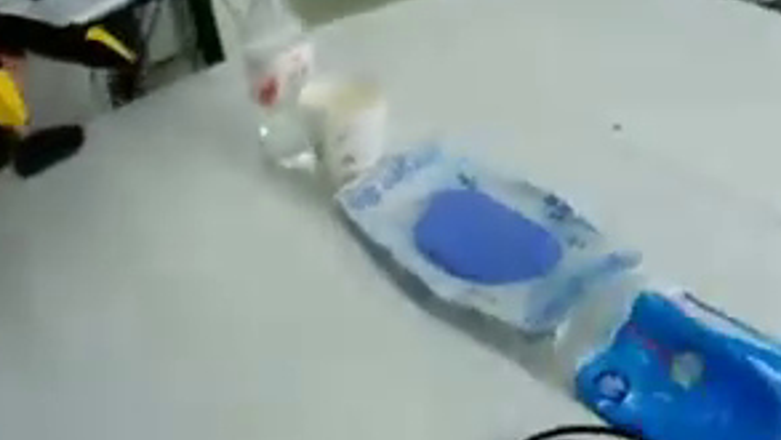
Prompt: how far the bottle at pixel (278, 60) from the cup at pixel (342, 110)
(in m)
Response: 0.076 m

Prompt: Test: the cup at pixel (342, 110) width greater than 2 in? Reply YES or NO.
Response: YES

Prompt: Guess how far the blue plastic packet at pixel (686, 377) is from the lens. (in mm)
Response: 280 mm

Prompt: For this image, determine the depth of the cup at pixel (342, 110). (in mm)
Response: 402 mm

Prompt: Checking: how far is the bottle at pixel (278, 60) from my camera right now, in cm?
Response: 42.0 cm

